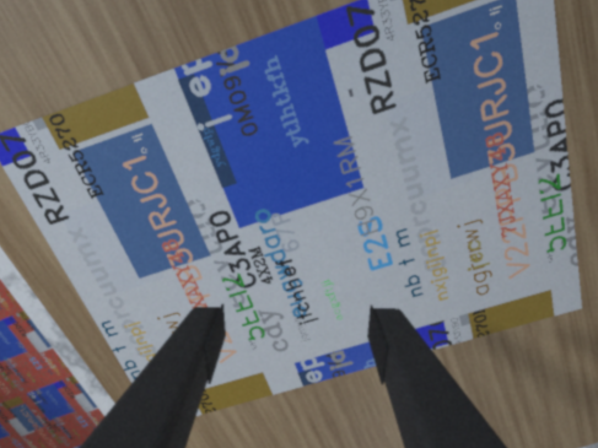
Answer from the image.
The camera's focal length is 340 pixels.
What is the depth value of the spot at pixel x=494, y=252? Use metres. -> ~0.205 m
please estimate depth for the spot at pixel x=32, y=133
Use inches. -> ~7.3 in
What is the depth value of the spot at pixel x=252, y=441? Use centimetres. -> ~24.9 cm
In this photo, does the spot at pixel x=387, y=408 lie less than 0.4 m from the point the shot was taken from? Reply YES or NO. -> YES
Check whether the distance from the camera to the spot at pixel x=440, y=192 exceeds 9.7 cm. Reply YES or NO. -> YES
